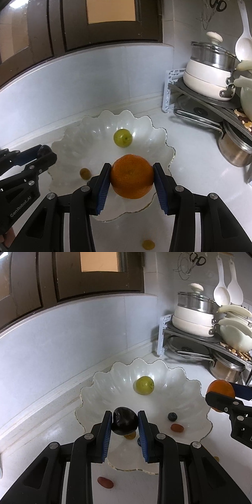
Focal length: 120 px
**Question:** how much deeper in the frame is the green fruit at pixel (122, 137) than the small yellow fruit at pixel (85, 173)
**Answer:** 5.2 centimetres

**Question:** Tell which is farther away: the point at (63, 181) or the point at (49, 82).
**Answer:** the point at (49, 82)

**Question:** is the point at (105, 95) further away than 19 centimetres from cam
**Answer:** yes

